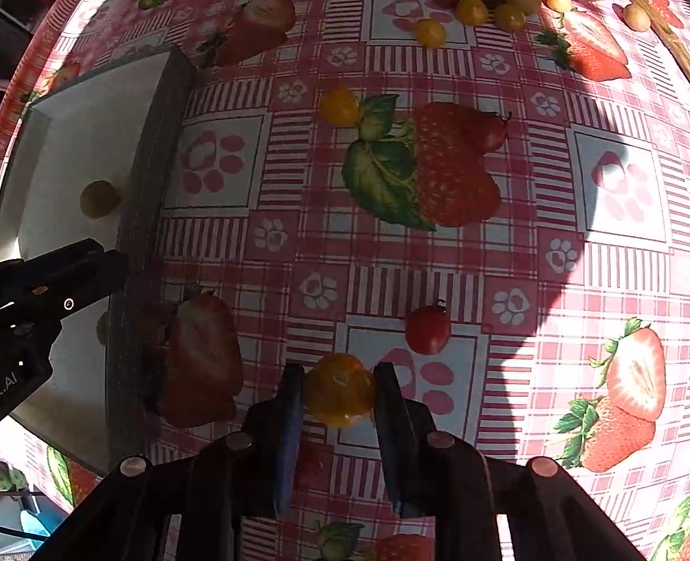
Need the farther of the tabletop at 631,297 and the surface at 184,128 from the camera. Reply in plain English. The surface at 184,128, I'd say.
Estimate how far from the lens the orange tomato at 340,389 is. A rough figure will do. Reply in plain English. Depth: 11 cm.
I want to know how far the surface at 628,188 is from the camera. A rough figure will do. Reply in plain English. Somewhere near 15 cm.
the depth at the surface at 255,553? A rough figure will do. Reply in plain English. The depth is 16 cm.
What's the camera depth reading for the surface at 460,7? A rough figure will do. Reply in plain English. 17 cm from the camera.
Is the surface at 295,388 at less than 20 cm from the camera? yes
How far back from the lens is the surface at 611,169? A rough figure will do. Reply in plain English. 15 cm from the camera.
